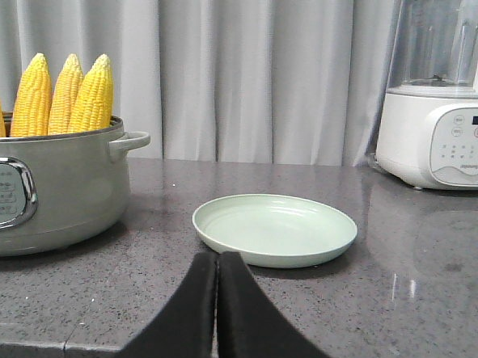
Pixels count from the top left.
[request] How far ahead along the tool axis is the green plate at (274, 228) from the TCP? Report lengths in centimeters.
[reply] about 36.1 cm
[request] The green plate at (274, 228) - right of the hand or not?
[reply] yes
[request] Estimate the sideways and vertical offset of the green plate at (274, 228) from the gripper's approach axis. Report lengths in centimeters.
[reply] 7.5 cm to the right / 17.3 cm down
